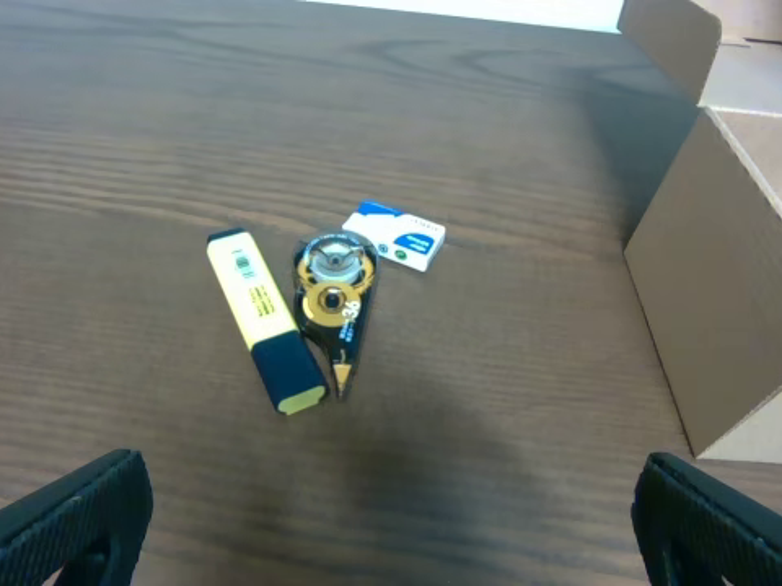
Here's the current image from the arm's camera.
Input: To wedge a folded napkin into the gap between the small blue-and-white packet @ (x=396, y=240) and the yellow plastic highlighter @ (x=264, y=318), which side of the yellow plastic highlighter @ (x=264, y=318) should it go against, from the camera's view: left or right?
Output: right
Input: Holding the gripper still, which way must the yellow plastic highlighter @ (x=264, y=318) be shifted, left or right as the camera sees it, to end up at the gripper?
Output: right
